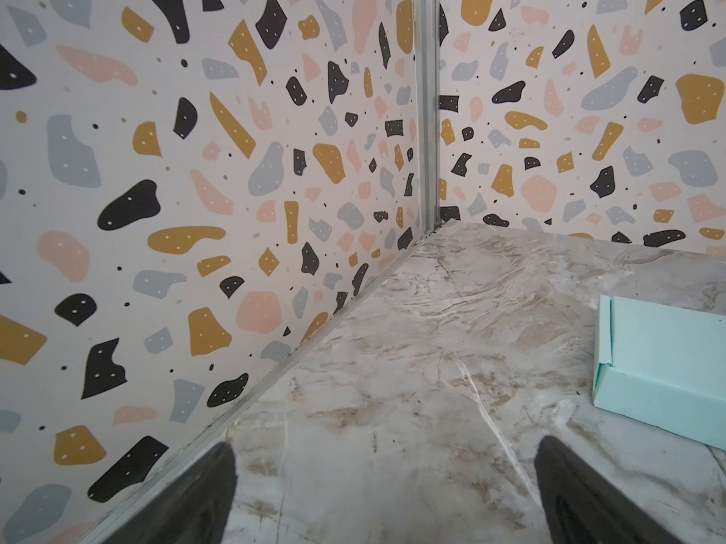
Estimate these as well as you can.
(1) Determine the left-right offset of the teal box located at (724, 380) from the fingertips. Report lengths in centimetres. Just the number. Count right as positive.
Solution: 24.3
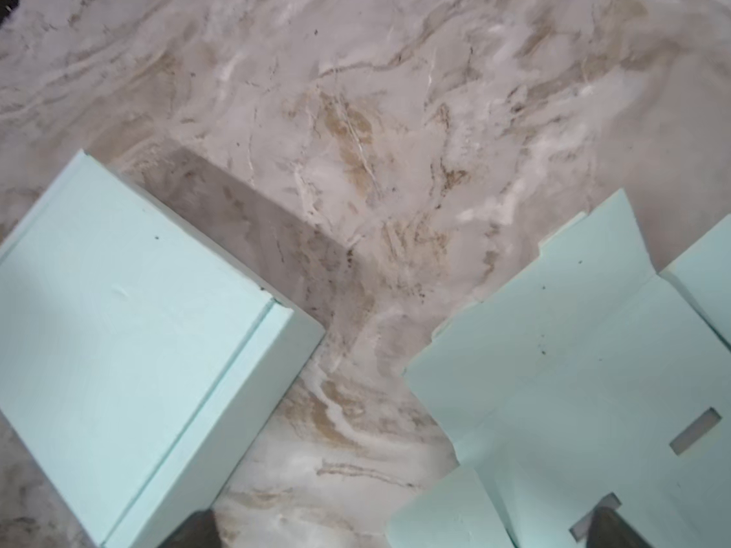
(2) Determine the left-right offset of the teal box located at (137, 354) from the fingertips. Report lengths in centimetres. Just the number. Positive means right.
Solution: -10.5
